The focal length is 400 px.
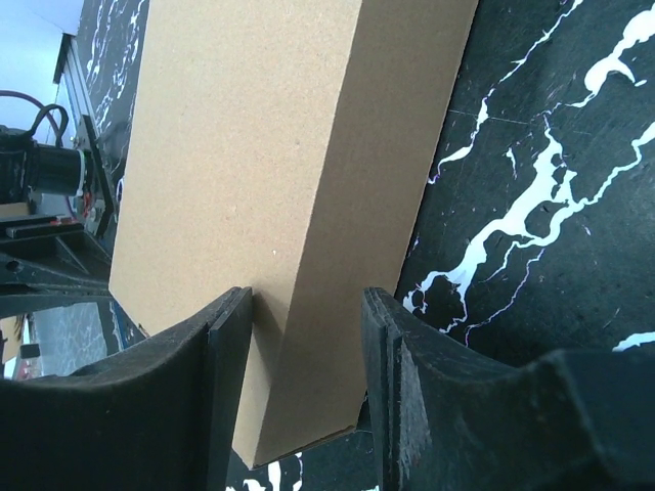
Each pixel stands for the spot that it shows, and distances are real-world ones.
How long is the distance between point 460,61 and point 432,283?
3.53 inches

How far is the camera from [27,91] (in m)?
0.709

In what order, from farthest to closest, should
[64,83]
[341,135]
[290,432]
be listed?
[64,83] → [290,432] → [341,135]

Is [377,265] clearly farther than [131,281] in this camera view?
No

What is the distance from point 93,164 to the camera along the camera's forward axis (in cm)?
51.3

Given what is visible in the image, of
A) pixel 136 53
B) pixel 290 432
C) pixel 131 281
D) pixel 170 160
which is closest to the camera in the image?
pixel 290 432

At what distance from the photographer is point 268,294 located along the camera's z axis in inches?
5.63

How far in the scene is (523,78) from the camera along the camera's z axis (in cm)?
14.3

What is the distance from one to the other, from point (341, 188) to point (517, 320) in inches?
3.06

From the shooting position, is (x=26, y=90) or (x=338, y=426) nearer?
(x=338, y=426)

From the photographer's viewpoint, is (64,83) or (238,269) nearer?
(238,269)

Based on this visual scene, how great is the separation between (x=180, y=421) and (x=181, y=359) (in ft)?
0.039

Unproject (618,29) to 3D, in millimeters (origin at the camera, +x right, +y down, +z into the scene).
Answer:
(90, -68, 124)

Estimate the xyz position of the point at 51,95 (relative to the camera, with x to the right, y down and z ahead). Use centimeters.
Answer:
(-50.8, -28.2, 73.0)

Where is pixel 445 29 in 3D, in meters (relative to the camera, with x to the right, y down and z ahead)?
(0.043, -0.082, 0.148)

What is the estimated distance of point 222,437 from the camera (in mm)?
107

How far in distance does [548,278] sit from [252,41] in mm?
140

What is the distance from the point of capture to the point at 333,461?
0.203 m

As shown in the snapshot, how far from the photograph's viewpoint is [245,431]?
15.1cm

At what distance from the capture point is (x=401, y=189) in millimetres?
157

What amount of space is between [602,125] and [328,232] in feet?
0.307

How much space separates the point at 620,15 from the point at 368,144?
8.6cm

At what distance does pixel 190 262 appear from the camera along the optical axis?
0.187m
